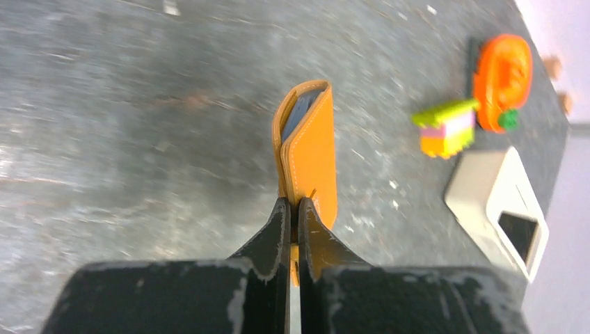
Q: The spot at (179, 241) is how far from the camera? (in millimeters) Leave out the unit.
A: 207
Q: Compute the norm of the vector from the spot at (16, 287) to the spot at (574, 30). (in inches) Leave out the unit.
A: 29.8
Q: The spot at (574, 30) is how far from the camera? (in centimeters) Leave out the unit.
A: 49.9
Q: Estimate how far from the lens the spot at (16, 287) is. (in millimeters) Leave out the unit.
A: 159
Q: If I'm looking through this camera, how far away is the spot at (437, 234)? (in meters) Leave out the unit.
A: 0.412
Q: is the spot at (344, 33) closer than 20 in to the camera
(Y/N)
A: Y
